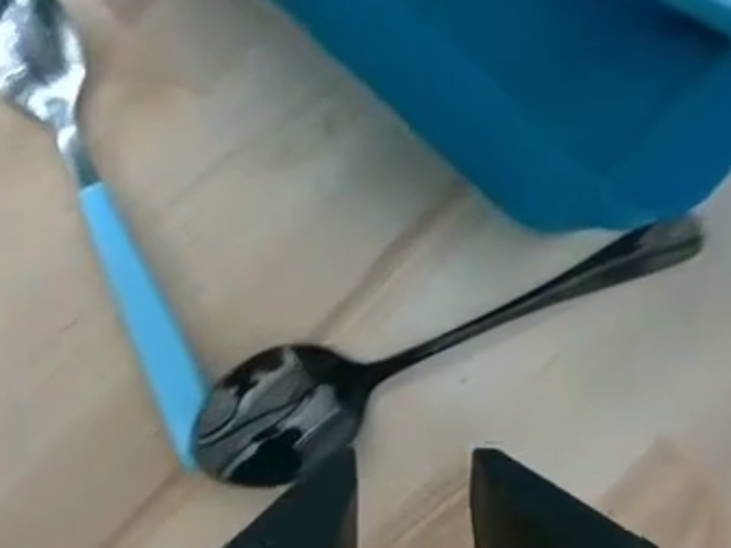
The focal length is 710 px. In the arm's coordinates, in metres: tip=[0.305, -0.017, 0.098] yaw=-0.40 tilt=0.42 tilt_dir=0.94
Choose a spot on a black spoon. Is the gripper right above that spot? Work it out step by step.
Black spoon: pixel (281, 416)
Going straight down, the gripper lands at: (355, 438)
Error right in the picture ~ -0.020 m
Error up in the picture ~ 0.007 m
Picture right, in the arm's axes = (cos(yaw), sin(yaw)) = (cos(-0.40), sin(-0.40)) = (0.921, -0.389)
Picture up, in the arm's axes = (-sin(yaw), cos(yaw)) = (0.389, 0.921)
Move = error right * picture right + error up * picture up = -0.020 * (0.921, -0.389) + 0.007 * (0.389, 0.921) = (-0.016, 0.014) m
New position = tip + move = (0.305, -0.017) + (-0.016, 0.014) = (0.289, -0.003) m
Distance to move = sqrt((-0.016)**2 + 0.014**2) = 0.021 m
Lined up (within 0.02 m)? 0.021 >= 0.02, so no
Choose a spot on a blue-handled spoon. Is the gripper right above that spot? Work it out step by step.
Blue-handled spoon: pixel (29, 55)
Going straight down, the gripper lands at: (355, 438)
Error right in the picture ~ -0.095 m
Error up in the picture ~ 0.113 m
Picture right, in the arm's axes = (cos(yaw), sin(yaw)) = (cos(-0.40), sin(-0.40)) = (0.921, -0.389)
Picture up, in the arm's axes = (-sin(yaw), cos(yaw)) = (0.389, 0.921)
Move = error right * picture right + error up * picture up = -0.095 * (0.921, -0.389) + 0.113 * (0.389, 0.921) = (-0.044, 0.141) m
New position = tip + move = (0.305, -0.017) + (-0.044, 0.141) = (0.261, 0.124) m
Distance to move = sqrt((-0.044)**2 + 0.141**2) = 0.148 m
Lined up (within 0.02 m)? 0.148 >= 0.02, so no
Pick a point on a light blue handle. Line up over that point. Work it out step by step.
Light blue handle: pixel (151, 322)
Going straight down, the gripper lands at: (355, 438)
Error right in the picture ~ -0.059 m
Error up in the picture ~ 0.034 m
Picture right, in the arm's axes = (cos(yaw), sin(yaw)) = (cos(-0.40), sin(-0.40)) = (0.921, -0.389)
Picture up, in the arm's axes = (-sin(yaw), cos(yaw)) = (0.389, 0.921)
Move = error right * picture right + error up * picture up = -0.059 * (0.921, -0.389) + 0.034 * (0.389, 0.921) = (-0.041, 0.054) m
New position = tip + move = (0.305, -0.017) + (-0.041, 0.054) = (0.264, 0.037) m
Distance to move = sqrt((-0.041)**2 + 0.054**2) = 0.068 m
Lined up before the move (within 0.02 m)? 0.068 >= 0.02, so no
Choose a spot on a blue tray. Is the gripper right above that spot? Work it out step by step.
Blue tray: pixel (590, 101)
Going straight down, the gripper lands at: (355, 438)
Error right in the picture ~ 0.076 m
Error up in the picture ~ 0.106 m
Picture right, in the arm's axes = (cos(yaw), sin(yaw)) = (cos(-0.40), sin(-0.40)) = (0.921, -0.389)
Picture up, in the arm's axes = (-sin(yaw), cos(yaw)) = (0.389, 0.921)
Move = error right * picture right + error up * picture up = 0.076 * (0.921, -0.389) + 0.106 * (0.389, 0.921) = (0.111, 0.068) m
New position = tip + move = (0.305, -0.017) + (0.111, 0.068) = (0.416, 0.051) m
Distance to move = sqrt(0.111**2 + 0.068**2) = 0.130 m
Lined up (within 0.02 m)? 0.130 >= 0.02, so no
